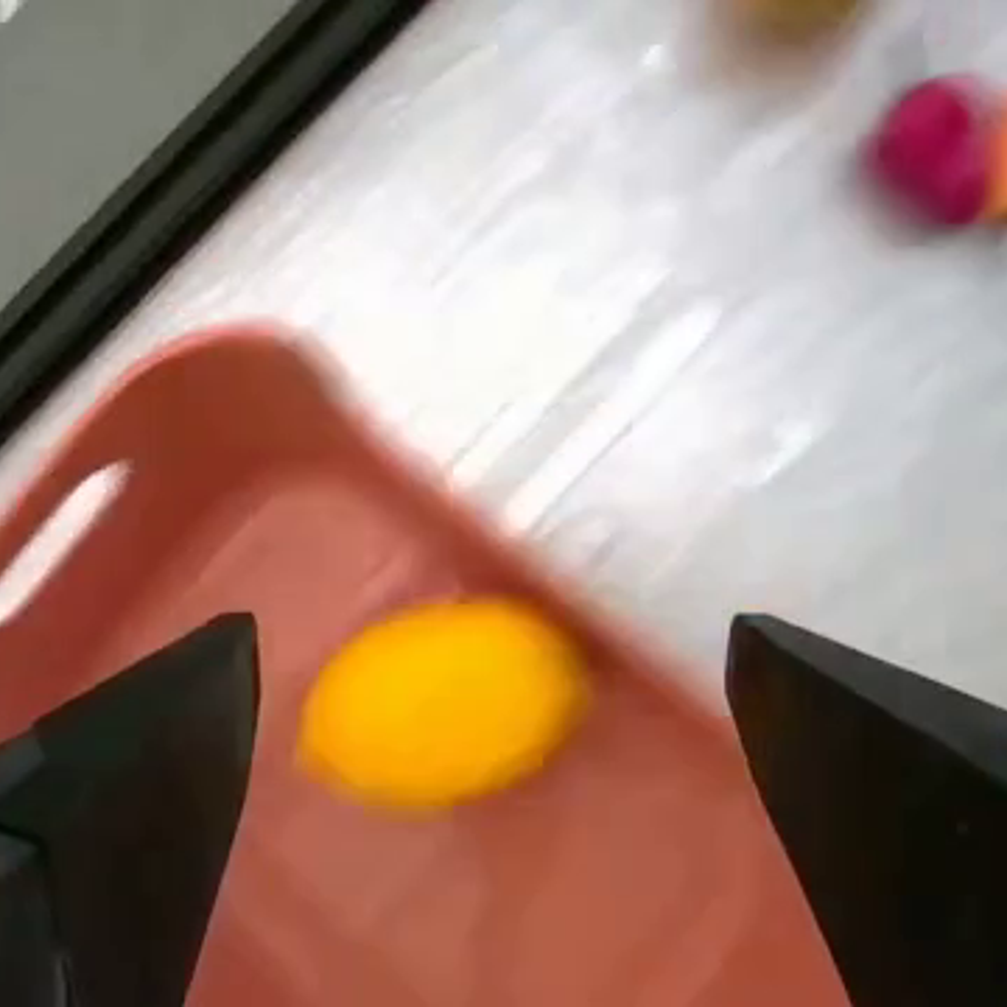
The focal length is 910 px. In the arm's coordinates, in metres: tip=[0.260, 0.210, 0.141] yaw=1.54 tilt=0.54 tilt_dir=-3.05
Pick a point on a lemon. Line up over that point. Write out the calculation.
Lemon: at (448, 697)
Where the gripper would land: (495, 677)
Offset right in the image ≈ -0.011 m
Offset up in the image ≈ -0.004 m
Image right, in the arm's axes = (cos(yaw), sin(yaw)) = (cos(1.54), sin(1.54)) = (0.031, 1.000)
Image up, in the arm's axes = (-sin(yaw), cos(yaw)) = (-1.000, 0.031)
Move = offset right * image right + offset up * image up = -0.011 * (0.031, 1.000) + (-0.004) * (-1.000, 0.031) = (0.004, -0.011) m
Target = tip + move = (0.260, 0.210) + (0.004, -0.011) = (0.264, 0.199) m
Distance to move = sqrt(0.004^2 + (-0.011)^2) = 0.012 m
Lined up to begin with (within 0.02 m)? 0.012 < 0.02, so yes
